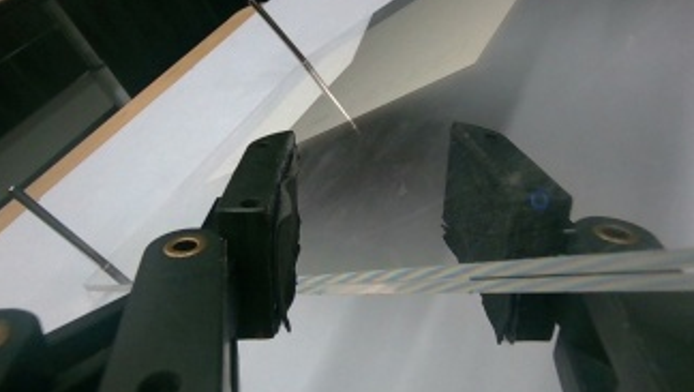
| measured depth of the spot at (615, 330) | 61 mm. |
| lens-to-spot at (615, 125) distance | 221 mm. |
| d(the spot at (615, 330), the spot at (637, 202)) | 150 mm. |
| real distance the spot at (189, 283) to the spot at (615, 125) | 220 mm. |
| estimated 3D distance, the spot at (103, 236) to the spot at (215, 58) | 252 mm. |
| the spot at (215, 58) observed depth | 492 mm. |
